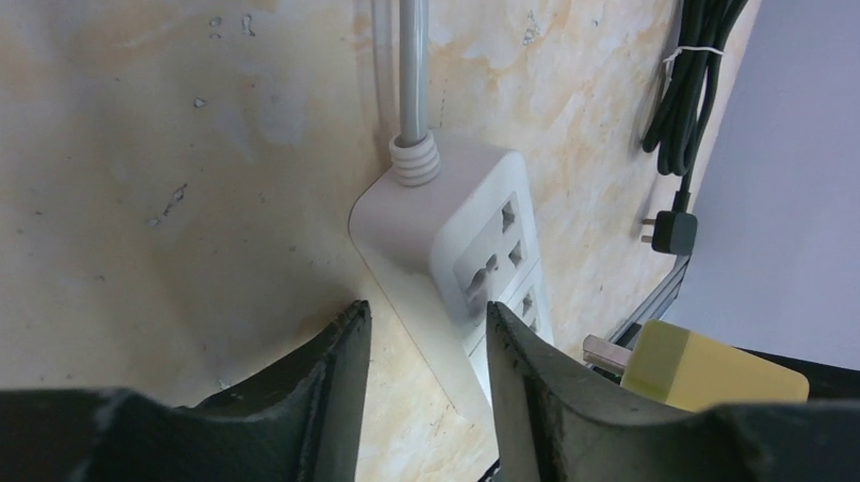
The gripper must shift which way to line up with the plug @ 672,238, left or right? right
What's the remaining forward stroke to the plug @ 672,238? 6.5 inches
